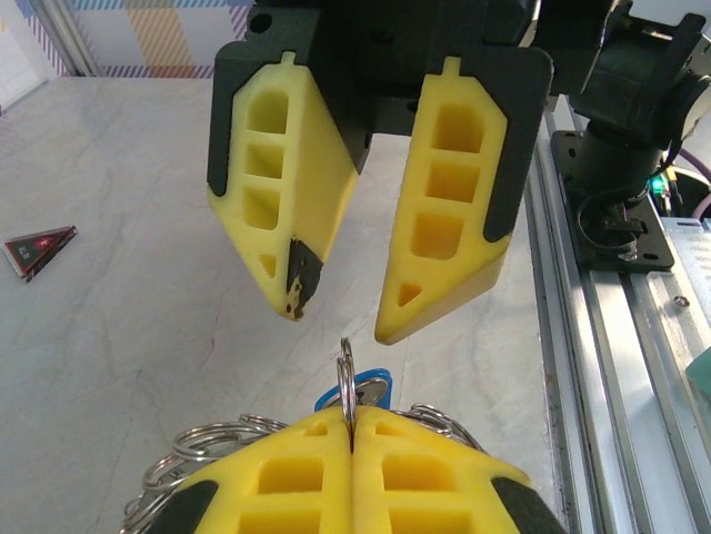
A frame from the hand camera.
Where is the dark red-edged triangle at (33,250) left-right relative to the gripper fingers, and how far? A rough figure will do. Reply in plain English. Seen from the wrist camera, the dark red-edged triangle at (33,250) is offset from the fingertips by 0.29 m to the left.
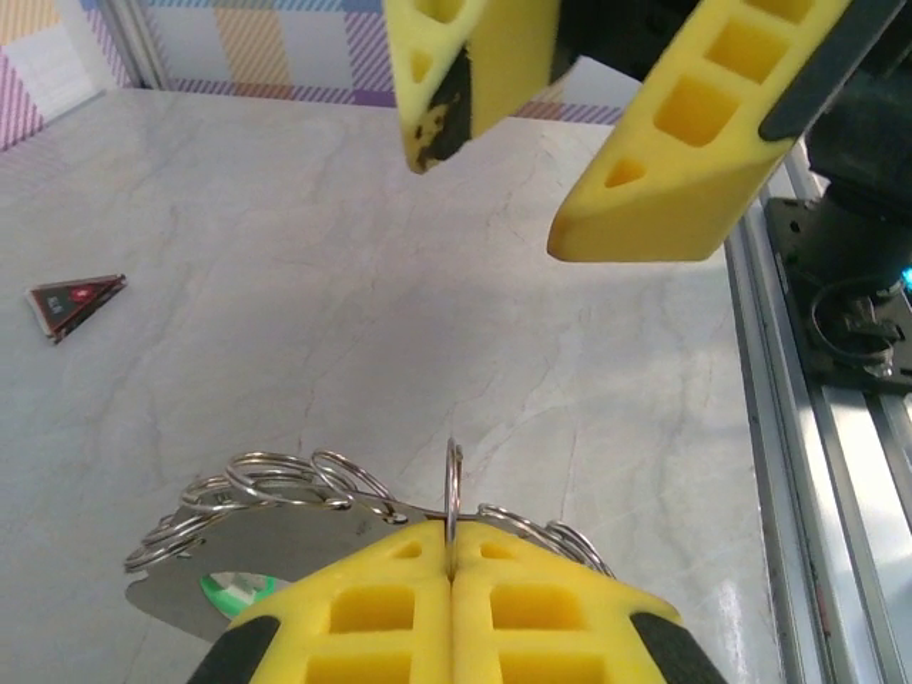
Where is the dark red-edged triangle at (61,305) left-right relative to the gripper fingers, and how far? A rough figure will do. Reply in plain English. Seen from the wrist camera, the dark red-edged triangle at (61,305) is offset from the fingertips by 0.27 m to the left.
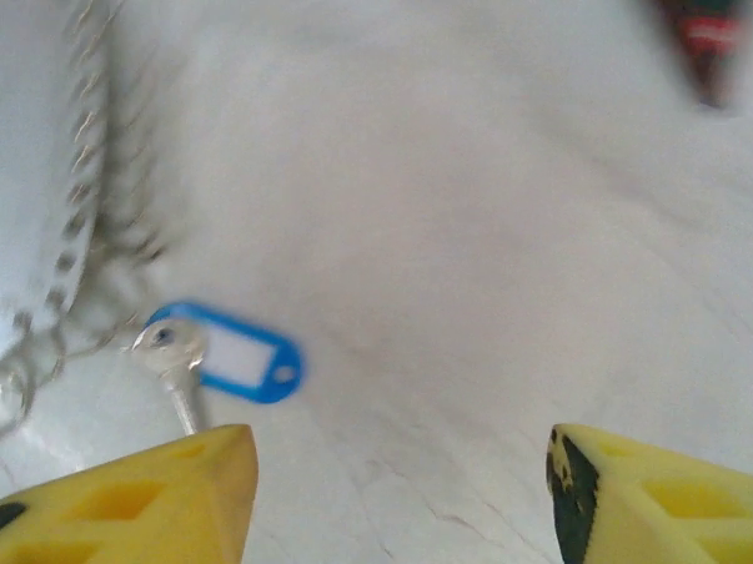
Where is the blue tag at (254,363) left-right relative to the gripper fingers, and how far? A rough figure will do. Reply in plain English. Seen from the wrist camera, the blue tag at (254,363) is offset from the fingertips by 0.05 m to the left.
